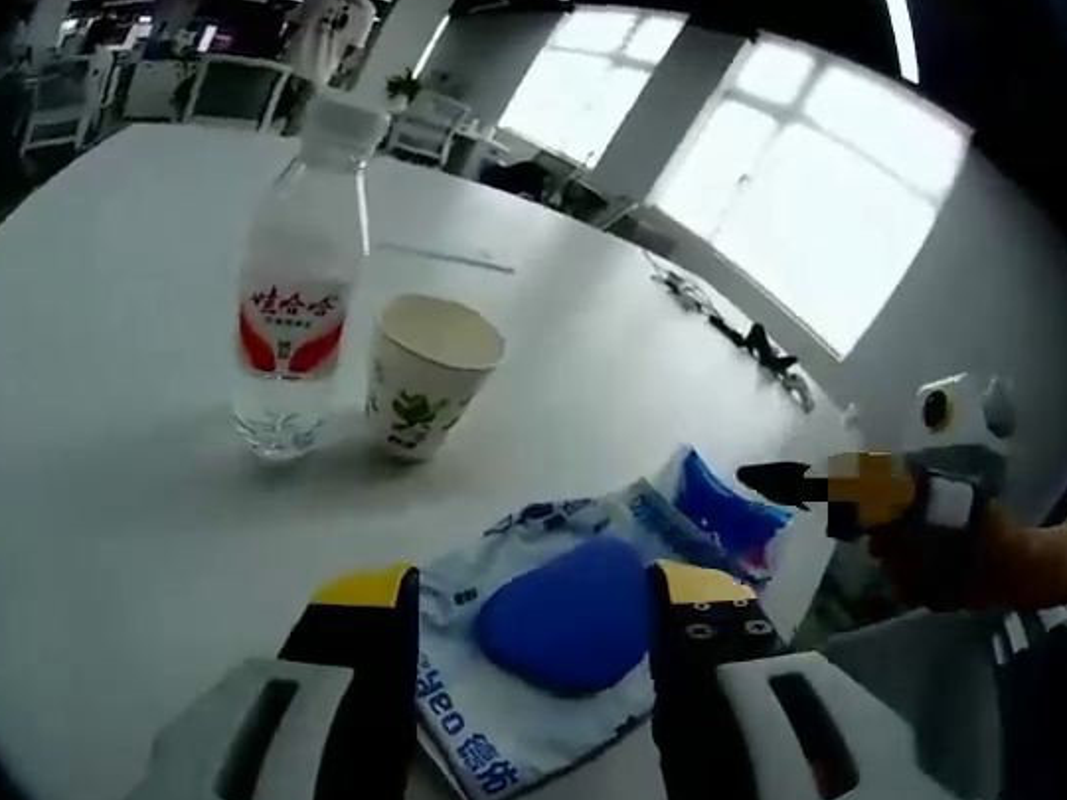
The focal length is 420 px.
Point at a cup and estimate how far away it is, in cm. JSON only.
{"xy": [443, 334], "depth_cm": 22.7}
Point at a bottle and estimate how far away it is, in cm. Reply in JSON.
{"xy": [311, 236], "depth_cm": 13.2}
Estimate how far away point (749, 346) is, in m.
1.073
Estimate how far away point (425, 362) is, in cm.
19.5
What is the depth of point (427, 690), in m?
0.128
